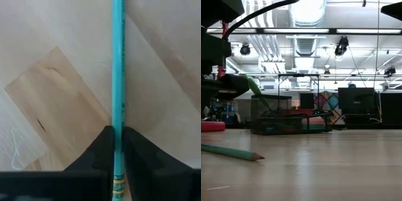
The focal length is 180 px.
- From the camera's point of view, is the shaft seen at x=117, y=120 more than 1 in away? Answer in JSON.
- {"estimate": true}
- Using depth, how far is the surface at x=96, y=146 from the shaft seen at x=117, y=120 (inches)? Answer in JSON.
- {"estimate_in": 0.7}
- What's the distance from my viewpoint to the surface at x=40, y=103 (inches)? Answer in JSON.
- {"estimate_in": 3.5}
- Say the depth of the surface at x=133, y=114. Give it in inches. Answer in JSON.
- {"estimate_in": 3.4}
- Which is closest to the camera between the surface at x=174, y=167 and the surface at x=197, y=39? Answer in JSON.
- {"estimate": "surface at x=174, y=167"}
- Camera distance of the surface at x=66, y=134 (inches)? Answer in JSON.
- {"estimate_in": 3.6}
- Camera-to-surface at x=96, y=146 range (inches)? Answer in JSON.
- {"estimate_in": 3.0}
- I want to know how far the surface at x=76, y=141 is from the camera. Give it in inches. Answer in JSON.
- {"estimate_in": 3.6}
